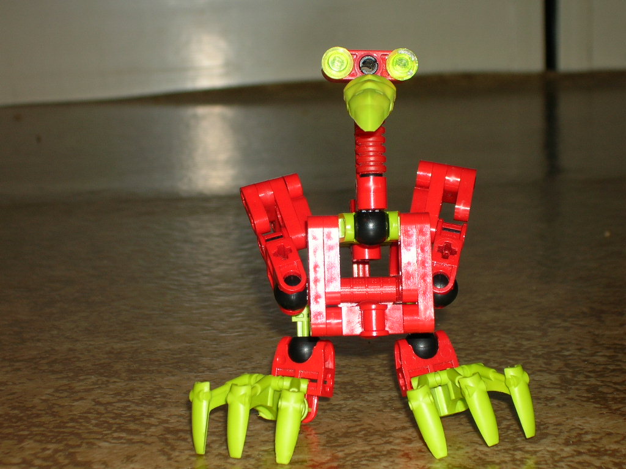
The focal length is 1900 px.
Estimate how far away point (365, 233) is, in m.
0.464
